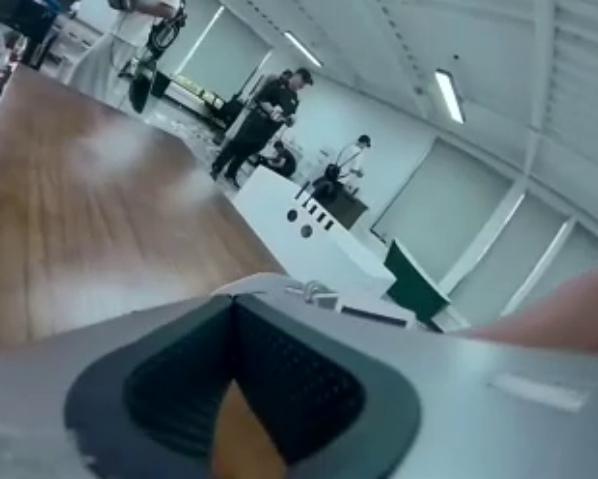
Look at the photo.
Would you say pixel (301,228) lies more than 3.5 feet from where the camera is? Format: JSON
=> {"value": true}
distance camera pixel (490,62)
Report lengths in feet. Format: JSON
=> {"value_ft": 8.7}
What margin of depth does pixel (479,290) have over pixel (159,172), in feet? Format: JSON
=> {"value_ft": 12.1}
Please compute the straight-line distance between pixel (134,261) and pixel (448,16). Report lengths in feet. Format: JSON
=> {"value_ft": 11.3}
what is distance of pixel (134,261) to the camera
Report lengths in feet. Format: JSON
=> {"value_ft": 1.2}
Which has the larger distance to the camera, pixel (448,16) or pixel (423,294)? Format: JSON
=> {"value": "pixel (423,294)"}
